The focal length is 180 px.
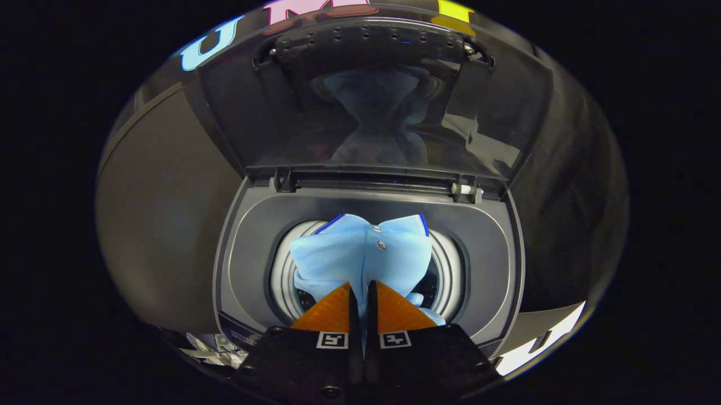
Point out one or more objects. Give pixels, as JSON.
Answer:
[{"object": "light-blue shirt", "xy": [360, 253]}]

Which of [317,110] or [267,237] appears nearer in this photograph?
[317,110]

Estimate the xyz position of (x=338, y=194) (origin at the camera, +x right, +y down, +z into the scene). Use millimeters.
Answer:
(-39, -17, 254)

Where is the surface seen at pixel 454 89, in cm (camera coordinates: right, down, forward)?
(9.3, -14.1, 13.3)

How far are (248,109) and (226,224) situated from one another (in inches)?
7.27

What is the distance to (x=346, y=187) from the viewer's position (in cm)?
26.2

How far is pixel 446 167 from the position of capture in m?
0.236

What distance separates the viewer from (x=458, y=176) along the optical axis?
0.796 ft

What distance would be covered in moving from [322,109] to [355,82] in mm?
52

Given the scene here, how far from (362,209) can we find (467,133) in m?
0.189

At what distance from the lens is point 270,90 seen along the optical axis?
0.465 ft

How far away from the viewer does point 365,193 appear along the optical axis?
0.834ft

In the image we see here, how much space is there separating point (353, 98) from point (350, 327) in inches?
8.86

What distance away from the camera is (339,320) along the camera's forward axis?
0.084 meters

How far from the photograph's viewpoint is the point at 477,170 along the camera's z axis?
9.03 inches

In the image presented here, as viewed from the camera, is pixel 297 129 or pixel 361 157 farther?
pixel 361 157

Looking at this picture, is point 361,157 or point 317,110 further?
point 361,157

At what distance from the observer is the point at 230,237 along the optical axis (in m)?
0.203
